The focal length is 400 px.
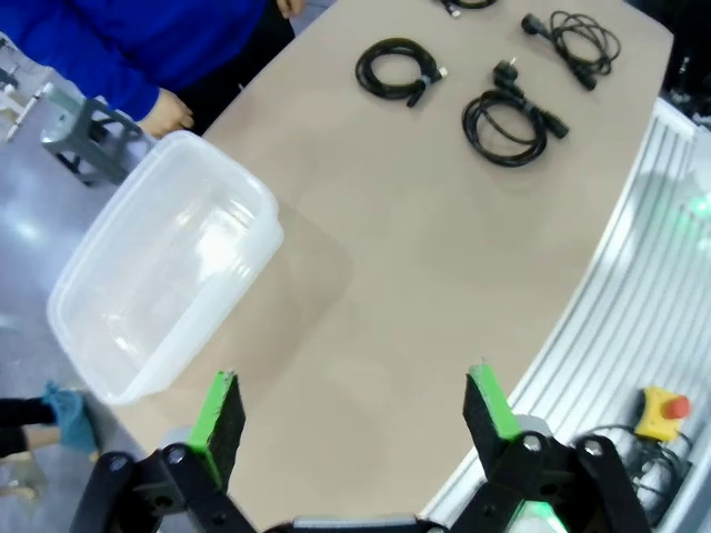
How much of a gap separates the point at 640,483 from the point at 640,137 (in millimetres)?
575

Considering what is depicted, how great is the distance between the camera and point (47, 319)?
5.377 ft

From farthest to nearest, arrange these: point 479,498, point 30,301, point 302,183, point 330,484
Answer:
point 30,301 → point 302,183 → point 330,484 → point 479,498

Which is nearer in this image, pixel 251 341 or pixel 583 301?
pixel 251 341

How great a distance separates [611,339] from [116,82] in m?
0.95

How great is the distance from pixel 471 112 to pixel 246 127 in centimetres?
35.2

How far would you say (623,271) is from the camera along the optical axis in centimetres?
59.8

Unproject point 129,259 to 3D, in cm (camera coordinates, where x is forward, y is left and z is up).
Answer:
(53.7, 33.3, 2.5)

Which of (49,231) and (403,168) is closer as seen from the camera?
(403,168)

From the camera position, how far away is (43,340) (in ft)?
5.30

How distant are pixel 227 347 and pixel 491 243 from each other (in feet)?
1.23

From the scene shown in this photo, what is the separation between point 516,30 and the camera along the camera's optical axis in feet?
1.89

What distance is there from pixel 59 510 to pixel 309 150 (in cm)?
216.6

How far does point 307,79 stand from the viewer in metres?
0.61

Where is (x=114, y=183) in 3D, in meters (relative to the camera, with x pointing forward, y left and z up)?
(1.714, 1.175, 0.456)

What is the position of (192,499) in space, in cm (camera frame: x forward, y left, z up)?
(7.7, 3.7, -5.1)

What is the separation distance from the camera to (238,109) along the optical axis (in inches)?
24.22

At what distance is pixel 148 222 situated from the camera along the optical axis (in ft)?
1.74

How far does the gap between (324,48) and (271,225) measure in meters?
0.38

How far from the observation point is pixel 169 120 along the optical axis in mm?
649

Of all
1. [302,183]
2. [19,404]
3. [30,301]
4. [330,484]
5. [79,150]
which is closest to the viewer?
[330,484]

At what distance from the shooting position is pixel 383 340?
0.49 meters

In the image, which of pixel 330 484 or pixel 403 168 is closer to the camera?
pixel 330 484
